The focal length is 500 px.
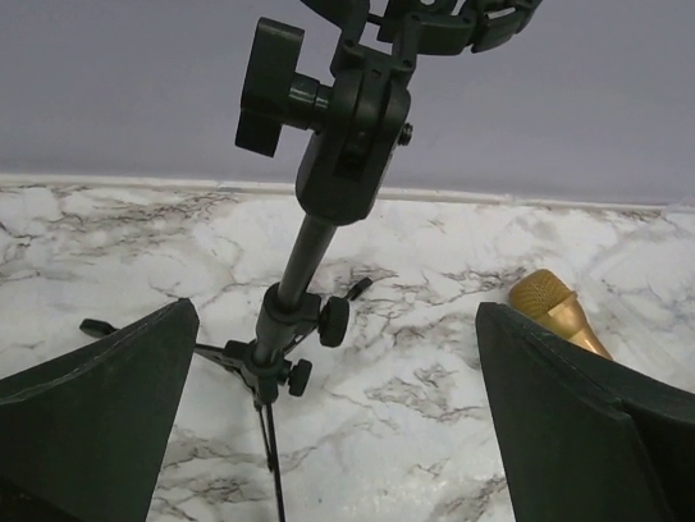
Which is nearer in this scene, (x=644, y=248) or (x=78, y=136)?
(x=78, y=136)

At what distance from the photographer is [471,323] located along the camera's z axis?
40.4 cm

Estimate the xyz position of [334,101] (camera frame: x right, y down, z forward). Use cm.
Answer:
(-0.3, -3.3, 10.4)

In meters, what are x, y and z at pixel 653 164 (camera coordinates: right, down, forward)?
(0.293, -0.092, 0.467)

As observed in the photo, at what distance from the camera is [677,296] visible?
474mm

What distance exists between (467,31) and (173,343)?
116mm

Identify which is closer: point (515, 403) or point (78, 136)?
point (515, 403)

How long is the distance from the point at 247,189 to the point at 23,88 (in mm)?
162

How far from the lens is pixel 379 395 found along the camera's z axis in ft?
1.179

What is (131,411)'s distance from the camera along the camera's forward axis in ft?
0.356

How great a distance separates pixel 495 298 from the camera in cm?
42.1

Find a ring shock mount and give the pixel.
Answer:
(332,172)

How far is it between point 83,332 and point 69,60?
0.549 feet

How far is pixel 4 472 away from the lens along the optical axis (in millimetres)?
70

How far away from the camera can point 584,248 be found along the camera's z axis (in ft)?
1.544

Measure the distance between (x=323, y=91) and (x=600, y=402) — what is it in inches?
3.11

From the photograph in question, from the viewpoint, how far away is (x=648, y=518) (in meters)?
0.065

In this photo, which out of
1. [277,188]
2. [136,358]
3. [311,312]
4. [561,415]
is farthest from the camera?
[277,188]
